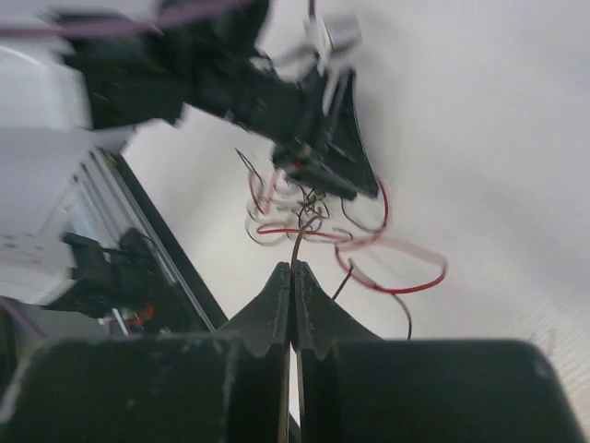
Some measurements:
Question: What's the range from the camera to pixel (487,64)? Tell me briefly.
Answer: Looks like 14.0 inches.

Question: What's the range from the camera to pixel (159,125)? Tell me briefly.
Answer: Looks like 23.2 inches.

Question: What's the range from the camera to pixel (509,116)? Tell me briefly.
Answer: Looks like 13.3 inches.

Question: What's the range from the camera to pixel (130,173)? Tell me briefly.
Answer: Looks like 23.9 inches.

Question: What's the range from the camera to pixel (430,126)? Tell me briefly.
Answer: Looks like 14.6 inches.

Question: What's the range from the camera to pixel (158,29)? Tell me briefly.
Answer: Looks like 10.1 inches.

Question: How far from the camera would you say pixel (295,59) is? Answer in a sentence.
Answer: The depth is 18.6 inches.

